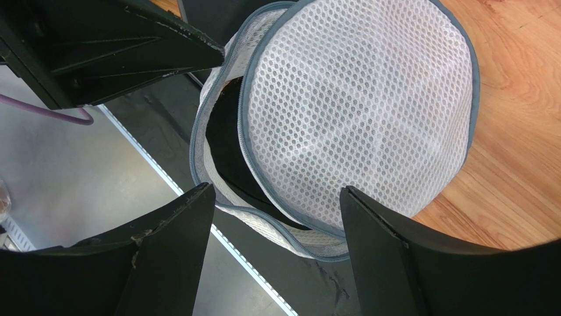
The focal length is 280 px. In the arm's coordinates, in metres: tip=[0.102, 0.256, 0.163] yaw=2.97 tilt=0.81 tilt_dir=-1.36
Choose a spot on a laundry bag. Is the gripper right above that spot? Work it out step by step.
Laundry bag: at (339, 95)
Spot straight below the gripper: (292, 178)
Error right in the picture ~ 0.027 m
Error up in the picture ~ 0.050 m
Picture right, in the arm's axes = (cos(yaw), sin(yaw)) = (cos(2.97), sin(2.97)) = (-0.985, 0.171)
Picture up, in the arm's axes = (-sin(yaw), cos(yaw)) = (-0.171, -0.985)
Move = error right * picture right + error up * picture up = 0.027 * (-0.985, 0.171) + 0.050 * (-0.171, -0.985) = (-0.035, -0.045) m
Goal = tip + move = (0.102, 0.256) + (-0.035, -0.045) = (0.067, 0.211) m
Distance to move = sqrt((-0.035)**2 + (-0.045)**2) = 0.057 m
Lined up (within 0.02 m)? 0.057 >= 0.02, so no
